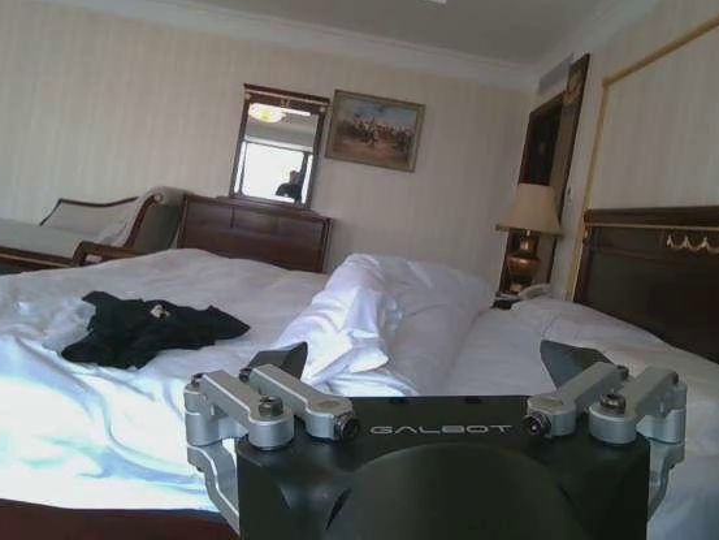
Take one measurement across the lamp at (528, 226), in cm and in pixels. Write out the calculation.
Real size ≈ 56.7 cm
Opposite edges: (521, 184), (536, 272)
Apparent size = √((536 − 521)² + (272 − 184)²) = 89 px
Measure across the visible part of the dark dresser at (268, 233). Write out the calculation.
Real size ≈ 113.7 cm
Opposite edges: (181, 219), (327, 244)
Apparent size = √((327 − 181)² + (244 − 219)²) = 148 px
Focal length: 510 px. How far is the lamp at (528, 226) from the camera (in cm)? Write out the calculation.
Distance from the camera = focal length × real size ÷ apparent size = 510 × 56.7 ÷ 89 = 324.9 cm
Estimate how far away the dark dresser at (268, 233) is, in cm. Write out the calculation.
Distance from the camera = focal length × real size ÷ apparent size = 510 × 113.7 ÷ 148 = 391.8 cm
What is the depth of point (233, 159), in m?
4.37
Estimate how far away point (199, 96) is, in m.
4.34
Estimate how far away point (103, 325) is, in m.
1.00
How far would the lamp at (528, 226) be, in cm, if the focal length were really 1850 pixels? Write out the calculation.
Distance from the camera = focal length × real size ÷ apparent size = 1850 × 56.7 ÷ 89 = 1178.6 cm
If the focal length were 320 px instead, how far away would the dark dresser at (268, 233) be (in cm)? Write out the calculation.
Distance from the camera = focal length × real size ÷ apparent size = 320 × 113.7 ÷ 148 = 245.8 cm
